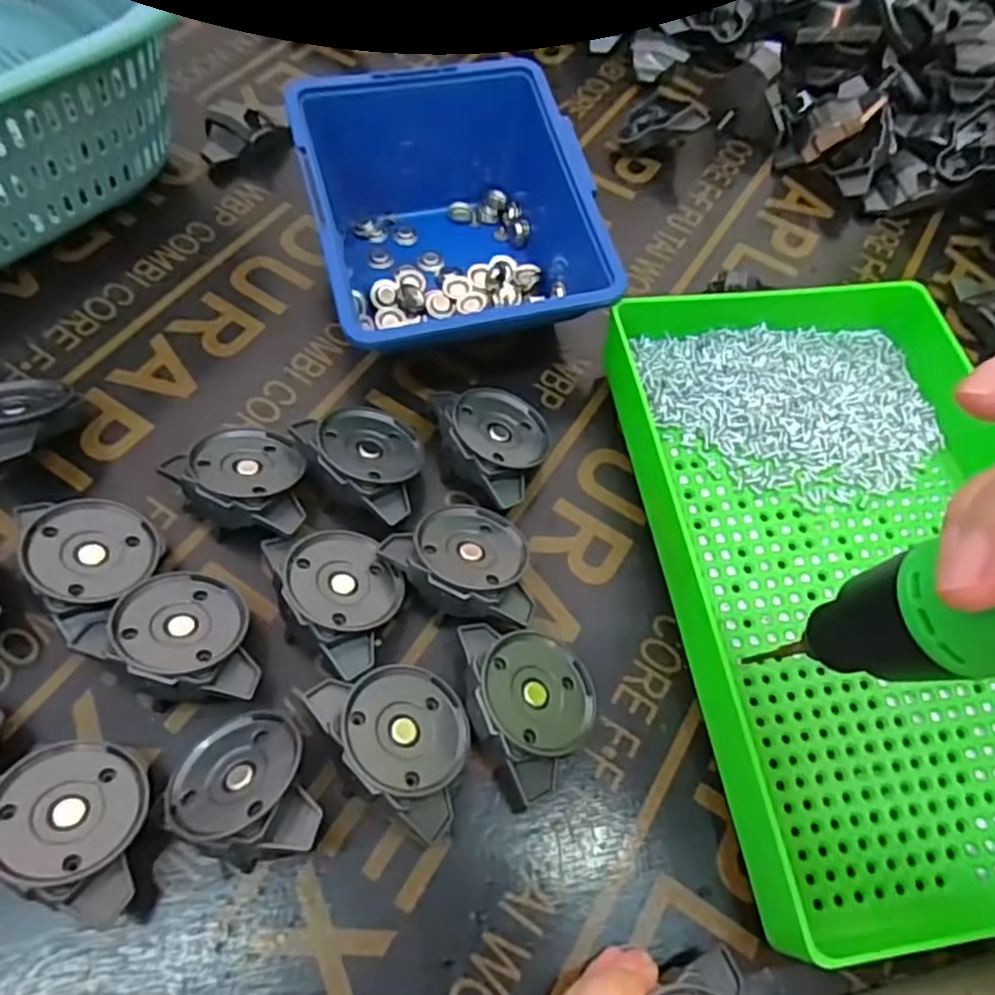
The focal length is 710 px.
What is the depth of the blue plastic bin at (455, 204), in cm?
33.0
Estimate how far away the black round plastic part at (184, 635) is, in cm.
24.3
